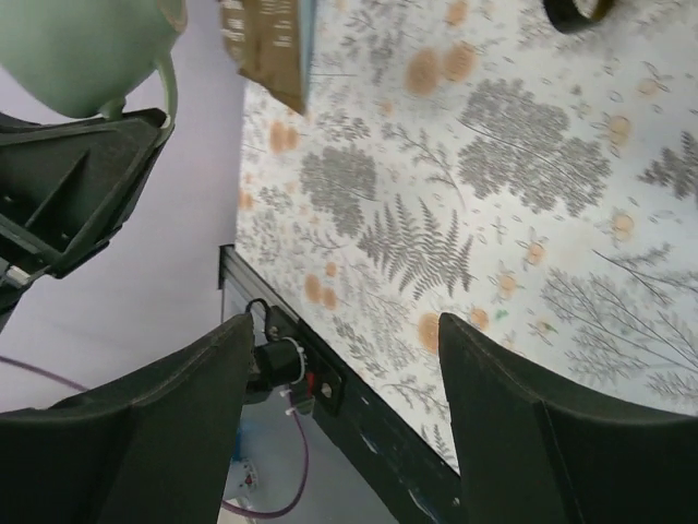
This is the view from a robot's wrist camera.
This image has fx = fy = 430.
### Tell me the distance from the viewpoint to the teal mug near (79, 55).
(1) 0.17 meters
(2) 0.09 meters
1

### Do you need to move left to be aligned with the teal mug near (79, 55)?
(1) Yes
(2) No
1

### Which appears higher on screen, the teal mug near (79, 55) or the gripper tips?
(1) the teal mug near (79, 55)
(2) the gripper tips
1

